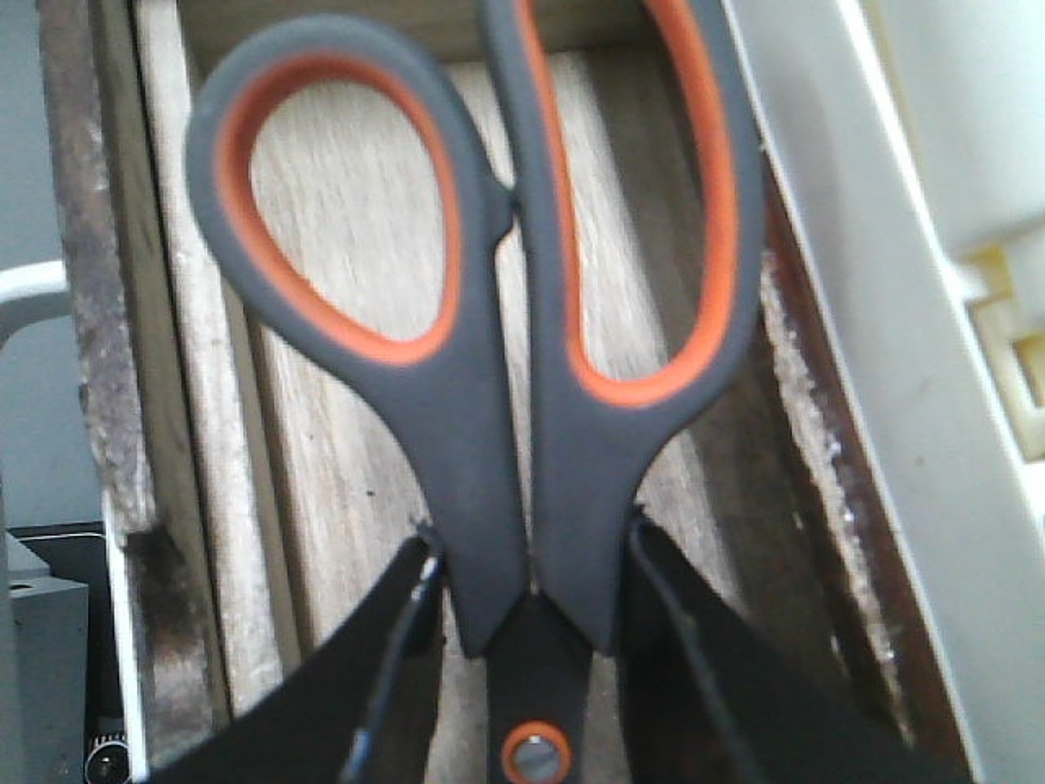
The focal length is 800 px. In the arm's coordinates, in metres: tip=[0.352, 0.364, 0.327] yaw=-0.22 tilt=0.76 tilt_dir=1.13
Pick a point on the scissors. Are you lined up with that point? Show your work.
Scissors: pixel (477, 474)
Going straight down, the gripper lands at: (533, 592)
Offset right in the picture ≈ -0.011 m
Offset up in the picture ≈ 0.013 m
Picture right, in the arm's axes = (cos(yaw), sin(yaw)) = (cos(-0.22), sin(-0.22)) = (0.976, -0.218)
Picture up, in the arm's axes = (-sin(yaw), cos(yaw)) = (0.218, 0.976)
Move = offset right * picture right + offset up * picture up = -0.011 * (0.976, -0.218) + 0.013 * (0.218, 0.976) = (-0.008, 0.015) m
New position = tip + move = (0.352, 0.364) + (-0.008, 0.015) = (0.344, 0.379) m
Length of the move = sqrt((-0.008)^2 + 0.015^2) = 0.017 m
Lined up (within 0.02 m)? 0.017 < 0.02, so yes
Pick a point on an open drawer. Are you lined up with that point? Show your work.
Open drawer: pixel (351, 214)
Going straight down, the gripper lands at: (533, 592)
Offset right in the picture ≈ -0.031 m
Offset up in the picture ≈ 0.109 m
Picture right, in the arm's axes = (cos(yaw), sin(yaw)) = (cos(-0.22), sin(-0.22)) = (0.976, -0.218)
Picture up, in the arm's axes = (-sin(yaw), cos(yaw)) = (0.218, 0.976)
Move = offset right * picture right + offset up * picture up = -0.031 * (0.976, -0.218) + 0.109 * (0.218, 0.976) = (-0.006, 0.113) m
New position = tip + move = (0.352, 0.364) + (-0.006, 0.113) = (0.346, 0.477) m
Length of the move = sqrt((-0.006)^2 + 0.113^2) = 0.113 m
Lined up (within 0.02 m)? 0.113 >= 0.02, so no
